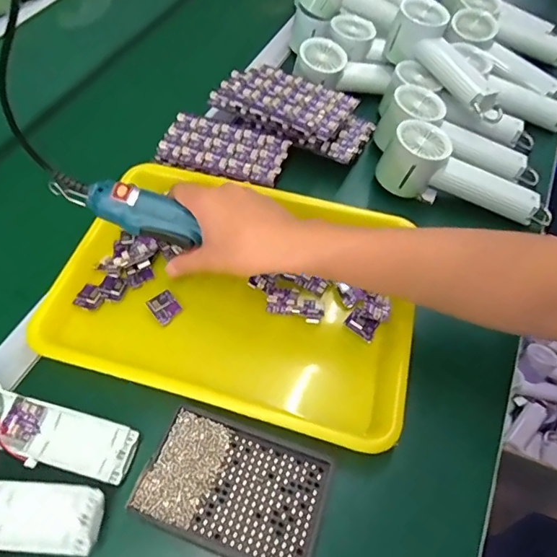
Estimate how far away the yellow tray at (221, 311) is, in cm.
46.8
